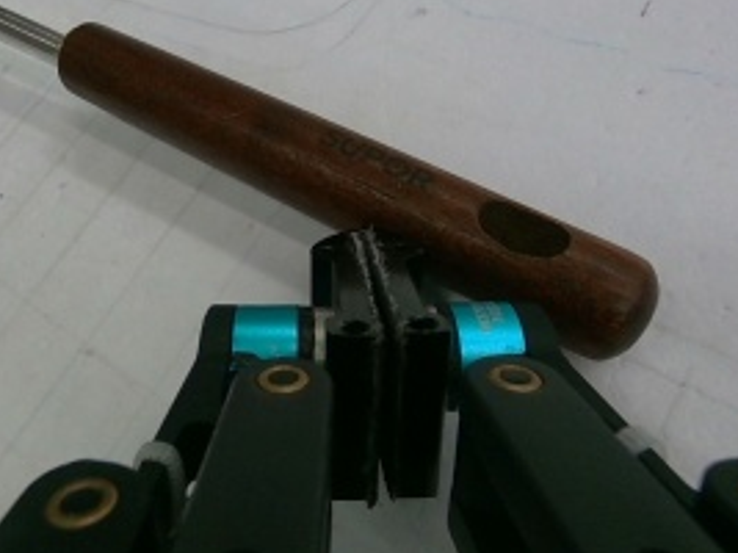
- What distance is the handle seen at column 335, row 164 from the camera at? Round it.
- roughly 11 centimetres
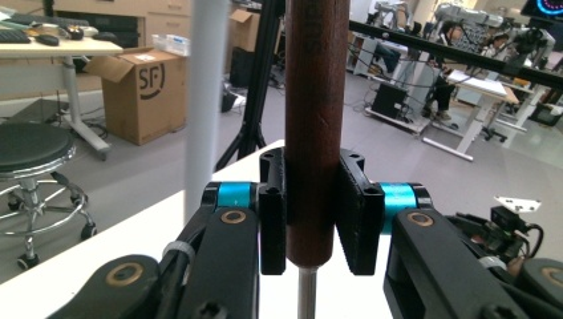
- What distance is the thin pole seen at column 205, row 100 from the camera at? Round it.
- roughly 16 centimetres
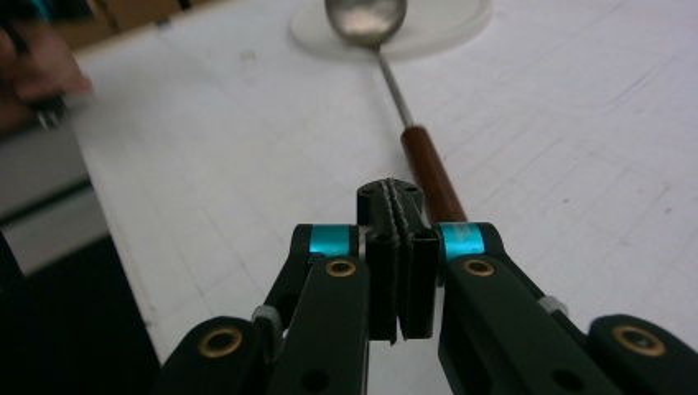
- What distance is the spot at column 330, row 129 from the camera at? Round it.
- roughly 26 centimetres
